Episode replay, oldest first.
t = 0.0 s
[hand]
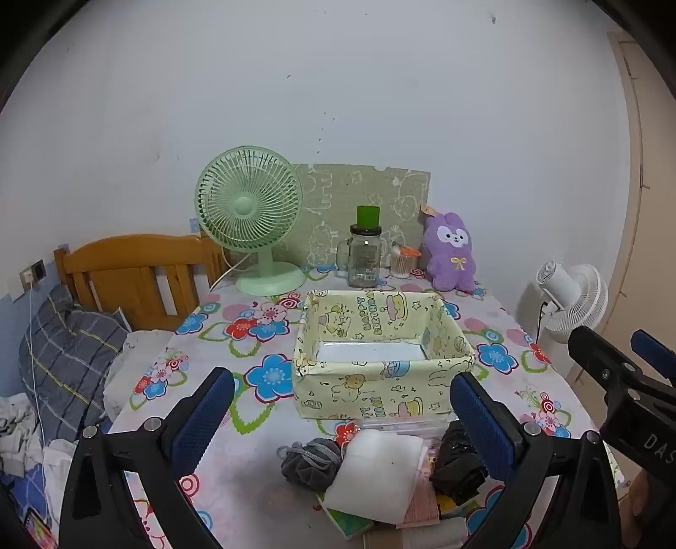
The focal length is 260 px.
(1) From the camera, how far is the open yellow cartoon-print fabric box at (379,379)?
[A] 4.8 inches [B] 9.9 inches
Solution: [B] 9.9 inches
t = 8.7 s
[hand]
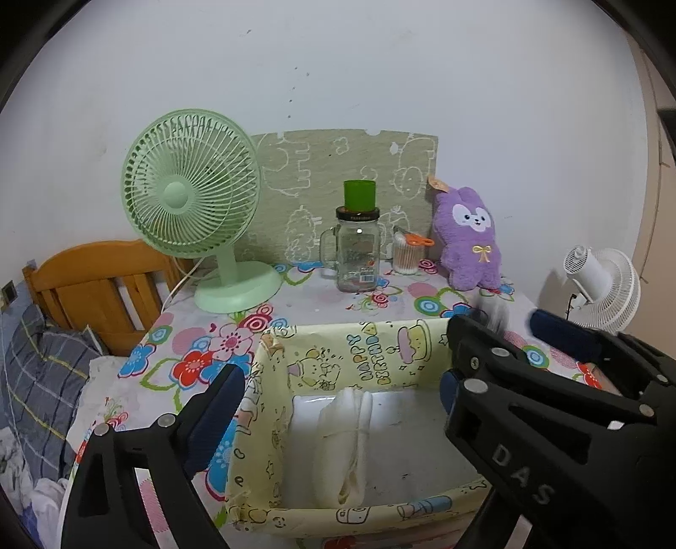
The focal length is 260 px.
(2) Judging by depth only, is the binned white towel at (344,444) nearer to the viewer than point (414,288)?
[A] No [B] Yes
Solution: [B] Yes
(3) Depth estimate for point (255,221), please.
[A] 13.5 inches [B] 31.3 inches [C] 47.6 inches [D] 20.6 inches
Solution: [D] 20.6 inches
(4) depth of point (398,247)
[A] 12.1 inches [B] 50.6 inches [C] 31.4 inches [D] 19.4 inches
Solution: [D] 19.4 inches
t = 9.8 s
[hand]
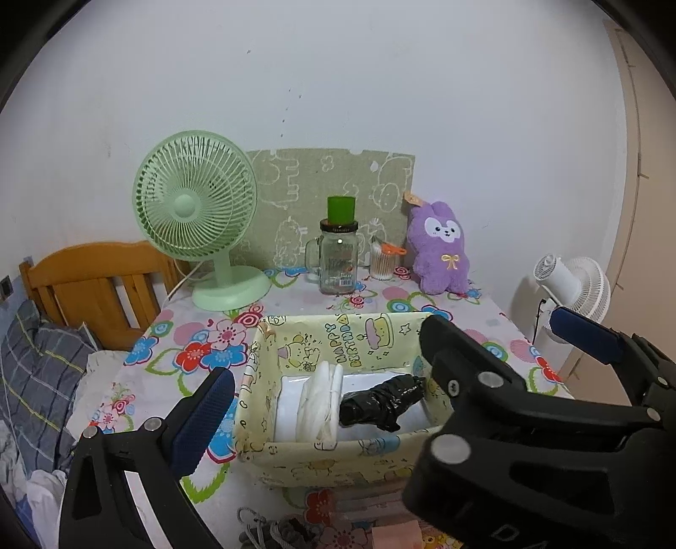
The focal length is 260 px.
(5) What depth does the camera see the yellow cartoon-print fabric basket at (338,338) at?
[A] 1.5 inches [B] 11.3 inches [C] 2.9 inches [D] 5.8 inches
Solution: [B] 11.3 inches
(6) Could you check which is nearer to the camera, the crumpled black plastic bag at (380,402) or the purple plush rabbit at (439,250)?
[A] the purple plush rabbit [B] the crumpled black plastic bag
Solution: [B] the crumpled black plastic bag
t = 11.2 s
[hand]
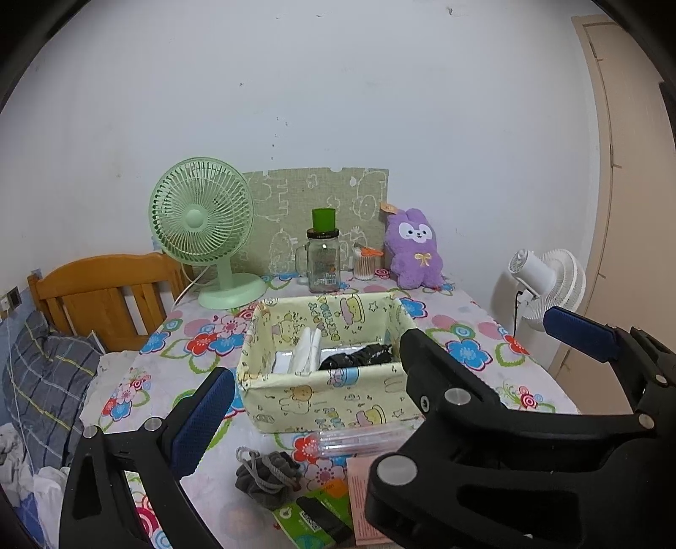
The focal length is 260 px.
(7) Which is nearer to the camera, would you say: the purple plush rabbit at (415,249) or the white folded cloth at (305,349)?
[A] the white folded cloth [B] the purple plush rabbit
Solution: [A] the white folded cloth
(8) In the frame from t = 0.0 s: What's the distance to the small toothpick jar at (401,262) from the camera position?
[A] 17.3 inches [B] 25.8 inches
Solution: [B] 25.8 inches
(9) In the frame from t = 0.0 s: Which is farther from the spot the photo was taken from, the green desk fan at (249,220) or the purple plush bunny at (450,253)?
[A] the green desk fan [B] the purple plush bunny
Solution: [B] the purple plush bunny
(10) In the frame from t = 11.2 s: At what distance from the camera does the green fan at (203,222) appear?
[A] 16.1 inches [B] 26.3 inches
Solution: [A] 16.1 inches
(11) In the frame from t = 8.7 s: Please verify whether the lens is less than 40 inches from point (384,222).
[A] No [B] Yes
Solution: [B] Yes
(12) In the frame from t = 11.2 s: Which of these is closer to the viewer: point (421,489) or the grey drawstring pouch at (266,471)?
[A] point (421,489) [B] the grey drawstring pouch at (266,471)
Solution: [A] point (421,489)
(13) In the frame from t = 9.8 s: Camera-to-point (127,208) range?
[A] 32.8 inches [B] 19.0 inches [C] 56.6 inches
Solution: [B] 19.0 inches
